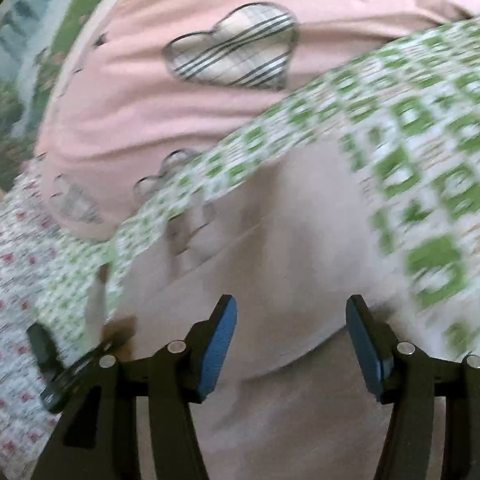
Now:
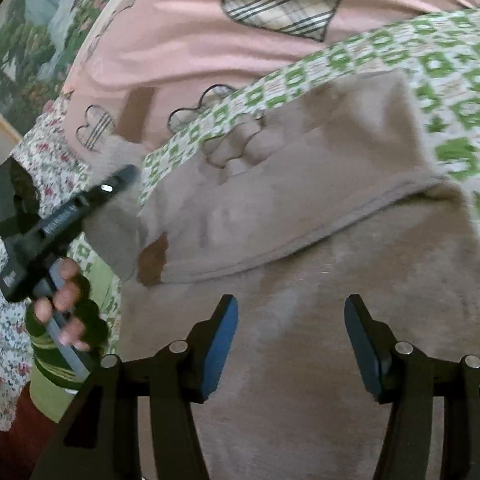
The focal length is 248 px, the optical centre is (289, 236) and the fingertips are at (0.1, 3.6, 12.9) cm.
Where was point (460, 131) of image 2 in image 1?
[444, 223]
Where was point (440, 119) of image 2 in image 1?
[419, 204]
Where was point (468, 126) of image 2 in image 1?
[455, 214]
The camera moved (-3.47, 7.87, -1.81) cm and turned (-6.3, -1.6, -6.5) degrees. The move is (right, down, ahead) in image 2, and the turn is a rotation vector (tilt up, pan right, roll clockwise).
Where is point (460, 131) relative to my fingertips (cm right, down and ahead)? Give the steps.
In image 1: (444, 223)
Lens distortion: too large to triangulate
Depth by eye ~ 16.3 cm
Right of the camera ~ 14.7 cm
Down from the camera ~ -9.1 cm
From the fingertips = (right, down, depth) - fingertips = (14.7, -9.1, 16.3) - (0.1, 3.6, 12.9) = (14.6, -12.7, 3.4) cm
Between the fingers? no
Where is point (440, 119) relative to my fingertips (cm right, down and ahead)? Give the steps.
In image 1: (419, 204)
Lens distortion: too large to triangulate
Depth by eye ~ 18.2 cm
Right of the camera ~ 14.1 cm
Down from the camera ~ -11.0 cm
From the fingertips = (right, down, depth) - fingertips = (14.1, -11.0, 18.2) - (0.1, 3.6, 12.9) = (14.0, -14.6, 5.3) cm
Between the fingers? no
